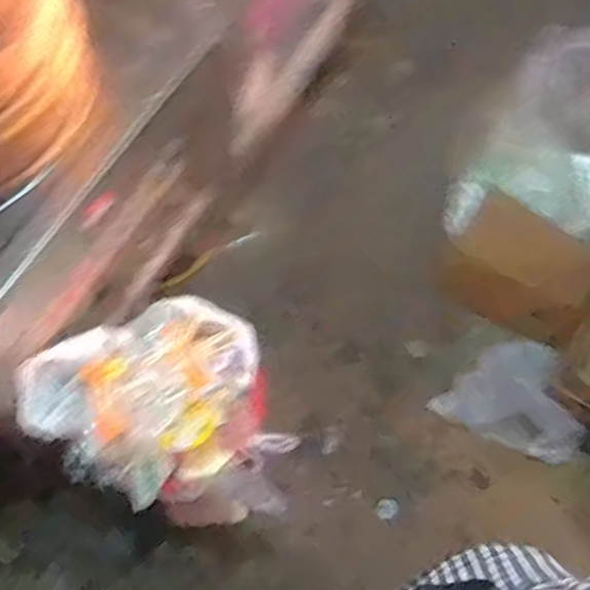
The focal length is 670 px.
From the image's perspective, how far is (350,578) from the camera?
1.378 metres

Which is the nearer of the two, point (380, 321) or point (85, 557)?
point (85, 557)

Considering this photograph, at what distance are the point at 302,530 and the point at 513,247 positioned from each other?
74.4cm

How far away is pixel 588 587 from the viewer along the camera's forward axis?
35.1 cm

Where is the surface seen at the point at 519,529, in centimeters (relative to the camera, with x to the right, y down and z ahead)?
(48.3, 50.5, 142.4)

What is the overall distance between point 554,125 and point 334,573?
1043 mm

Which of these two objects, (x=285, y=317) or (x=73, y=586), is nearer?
(x=73, y=586)

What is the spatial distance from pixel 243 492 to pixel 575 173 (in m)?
0.950

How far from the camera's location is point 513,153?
4.791 feet

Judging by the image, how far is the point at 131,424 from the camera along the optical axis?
40.72 inches

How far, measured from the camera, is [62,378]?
1.047 meters

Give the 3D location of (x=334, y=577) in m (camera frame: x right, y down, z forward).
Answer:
(0.084, 0.595, 1.373)

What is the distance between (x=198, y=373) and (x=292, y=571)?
54.5 cm

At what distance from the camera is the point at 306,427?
4.607 ft

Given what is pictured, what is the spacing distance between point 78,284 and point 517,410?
3.127 feet

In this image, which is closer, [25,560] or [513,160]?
[25,560]

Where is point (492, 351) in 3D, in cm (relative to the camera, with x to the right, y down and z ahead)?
(43.6, 12.7, 149.0)

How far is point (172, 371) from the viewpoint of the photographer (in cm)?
106.3

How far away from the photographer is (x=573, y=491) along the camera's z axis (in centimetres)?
141.3

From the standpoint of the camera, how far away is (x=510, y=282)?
145.7 centimetres

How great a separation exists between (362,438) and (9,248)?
2.838ft
